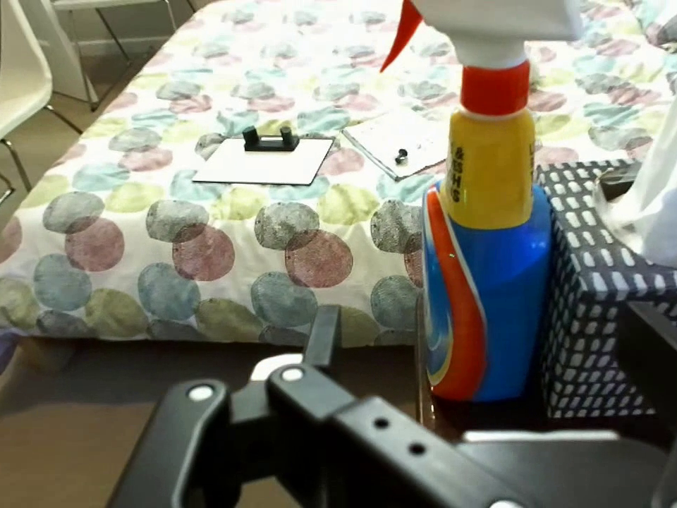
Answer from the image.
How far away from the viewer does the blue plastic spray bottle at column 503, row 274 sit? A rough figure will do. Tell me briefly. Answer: That's 25 cm.
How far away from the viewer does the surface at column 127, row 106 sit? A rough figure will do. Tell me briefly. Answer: That's 156 cm.
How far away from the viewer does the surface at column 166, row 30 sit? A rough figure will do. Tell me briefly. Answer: That's 282 cm.
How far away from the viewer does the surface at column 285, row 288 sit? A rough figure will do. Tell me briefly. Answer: That's 105 cm.
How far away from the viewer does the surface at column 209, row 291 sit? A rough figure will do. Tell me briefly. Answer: That's 109 cm.
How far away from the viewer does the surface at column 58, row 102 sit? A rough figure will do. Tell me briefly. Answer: That's 264 cm.
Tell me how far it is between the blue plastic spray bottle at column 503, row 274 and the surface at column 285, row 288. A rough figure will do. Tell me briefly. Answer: Approximately 83 cm.
